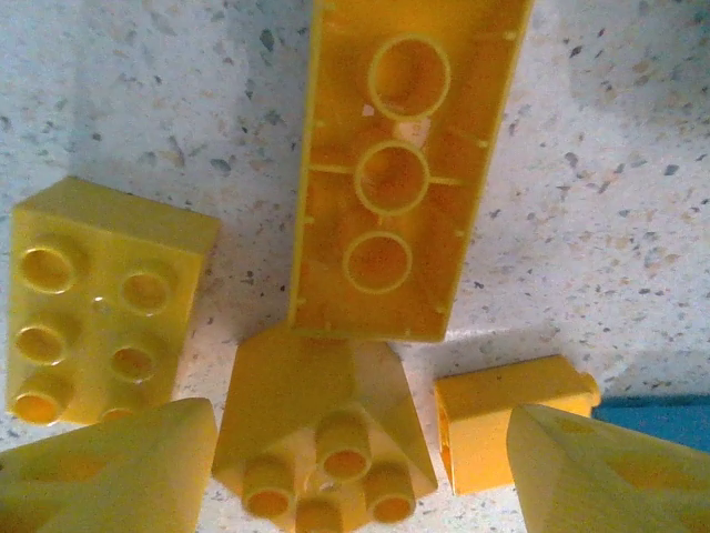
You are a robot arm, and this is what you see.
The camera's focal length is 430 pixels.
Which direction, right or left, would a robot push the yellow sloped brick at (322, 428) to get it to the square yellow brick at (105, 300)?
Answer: left
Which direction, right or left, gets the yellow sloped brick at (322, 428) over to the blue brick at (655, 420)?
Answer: right
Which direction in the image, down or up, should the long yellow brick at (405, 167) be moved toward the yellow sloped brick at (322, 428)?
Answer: down
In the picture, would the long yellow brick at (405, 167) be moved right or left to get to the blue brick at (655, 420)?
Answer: right
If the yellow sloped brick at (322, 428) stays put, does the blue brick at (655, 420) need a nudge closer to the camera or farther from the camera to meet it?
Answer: closer
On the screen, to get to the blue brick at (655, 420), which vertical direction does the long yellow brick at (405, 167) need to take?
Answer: down
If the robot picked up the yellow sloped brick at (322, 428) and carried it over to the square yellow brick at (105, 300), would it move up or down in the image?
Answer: up
